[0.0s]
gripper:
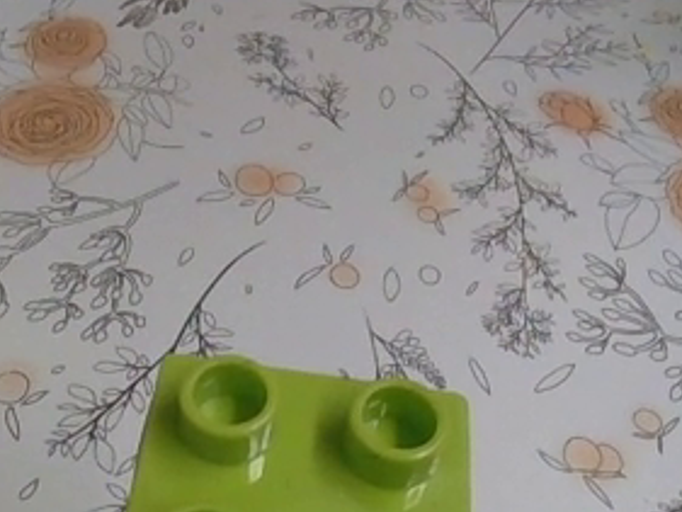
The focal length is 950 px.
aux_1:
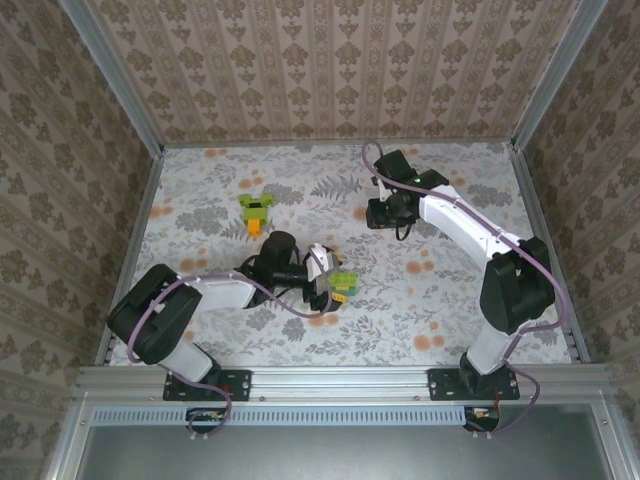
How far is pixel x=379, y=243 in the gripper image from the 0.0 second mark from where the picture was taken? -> The camera sees pixel x=379, y=243 in the gripper image from the 0.0 second mark at a depth of 260 mm.
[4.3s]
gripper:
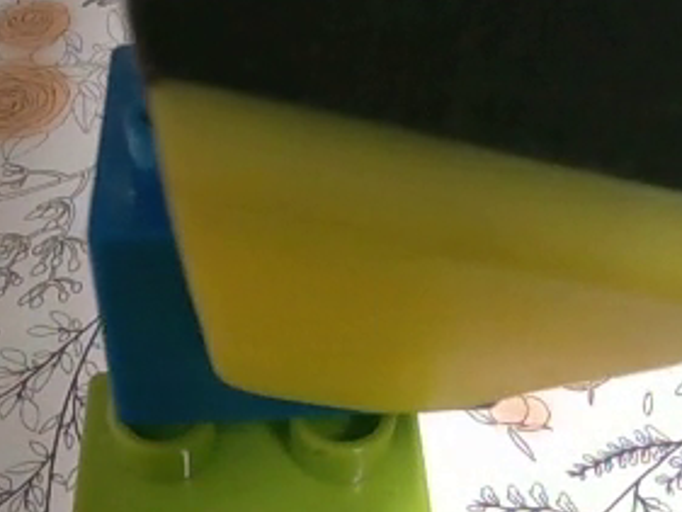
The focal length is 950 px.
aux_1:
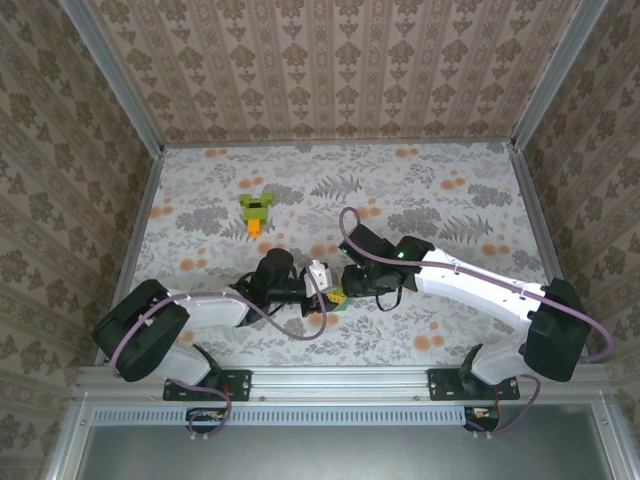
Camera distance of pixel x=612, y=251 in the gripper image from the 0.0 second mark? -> The range from the camera to pixel x=612, y=251 in the gripper image from the 0.0 second mark is 270 mm.
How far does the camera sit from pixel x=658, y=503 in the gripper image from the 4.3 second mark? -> The distance between the lens and pixel x=658, y=503 in the gripper image from the 4.3 second mark is 203 mm.
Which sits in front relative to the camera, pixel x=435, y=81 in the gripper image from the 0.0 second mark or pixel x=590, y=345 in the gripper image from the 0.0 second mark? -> In the depth comparison of pixel x=435, y=81 in the gripper image from the 0.0 second mark and pixel x=590, y=345 in the gripper image from the 0.0 second mark, the closer one is pixel x=590, y=345 in the gripper image from the 0.0 second mark.
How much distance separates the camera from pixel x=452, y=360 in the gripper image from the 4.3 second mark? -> Pixel x=452, y=360 in the gripper image from the 4.3 second mark appears at a camera distance of 57 mm.
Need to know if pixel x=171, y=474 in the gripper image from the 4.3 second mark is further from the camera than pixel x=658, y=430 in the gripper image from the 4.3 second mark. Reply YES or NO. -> NO
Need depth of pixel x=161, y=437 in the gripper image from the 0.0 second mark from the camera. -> The depth at pixel x=161, y=437 in the gripper image from the 0.0 second mark is 88 mm.
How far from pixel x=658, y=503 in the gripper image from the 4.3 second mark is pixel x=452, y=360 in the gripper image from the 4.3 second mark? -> As the crow flies, pixel x=452, y=360 in the gripper image from the 4.3 second mark to pixel x=658, y=503 in the gripper image from the 4.3 second mark is 164 mm.
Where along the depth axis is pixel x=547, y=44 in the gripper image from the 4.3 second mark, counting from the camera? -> The depth at pixel x=547, y=44 in the gripper image from the 4.3 second mark is 34 mm.
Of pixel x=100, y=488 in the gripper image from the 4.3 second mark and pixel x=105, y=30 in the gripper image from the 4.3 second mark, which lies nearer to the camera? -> Looking at pixel x=100, y=488 in the gripper image from the 4.3 second mark and pixel x=105, y=30 in the gripper image from the 4.3 second mark, what sits nearer the lens is pixel x=100, y=488 in the gripper image from the 4.3 second mark.
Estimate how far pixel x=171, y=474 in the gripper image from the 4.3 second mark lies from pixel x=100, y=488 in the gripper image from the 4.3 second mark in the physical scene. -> distance from pixel x=100, y=488 in the gripper image from the 4.3 second mark to pixel x=171, y=474 in the gripper image from the 4.3 second mark is roughly 6 mm
